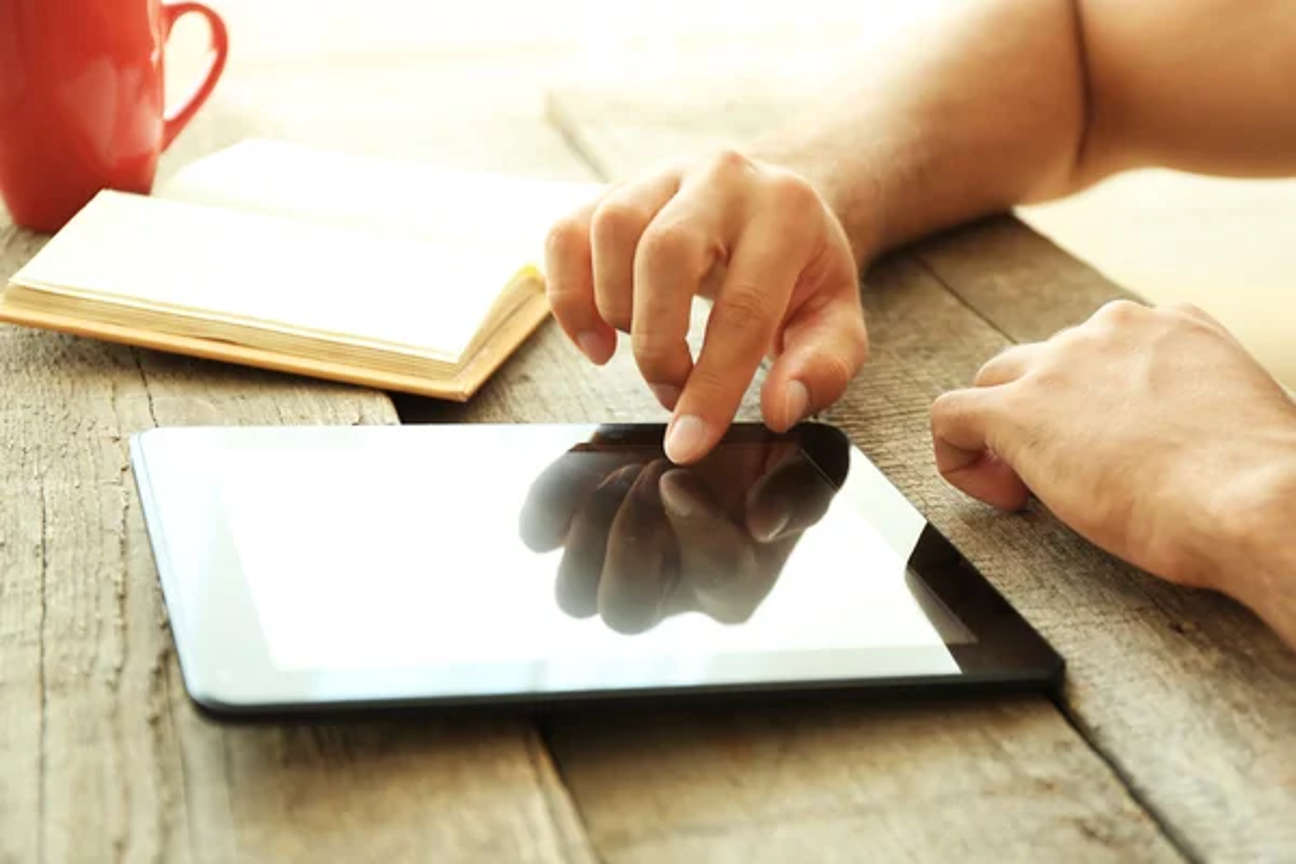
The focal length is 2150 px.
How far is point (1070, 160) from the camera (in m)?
0.89
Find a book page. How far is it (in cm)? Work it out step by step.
Position in the image: (277, 271)
Edge pixels: (48, 245), (493, 301)
Apparent size = sqrt((493 - 48)^2 + (301 - 245)^2) = 449 px
Physical size ≈ 15.3 cm
Distance from the camera = focal length * physical size / apparent size = 2150 * 15.3 / 449 = 73.3 cm
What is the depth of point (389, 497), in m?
0.60
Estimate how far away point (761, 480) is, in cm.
63.3
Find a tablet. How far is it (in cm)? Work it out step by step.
Position in the image: (551, 567)
Edge pixels: (150, 541), (1057, 657)
Apparent size = sqrt((1057 - 150)^2 + (657 - 541)^2) = 914 px
Physical size ≈ 24.4 cm
Distance from the camera = focal length * physical size / apparent size = 2150 * 24.4 / 914 = 57.4 cm
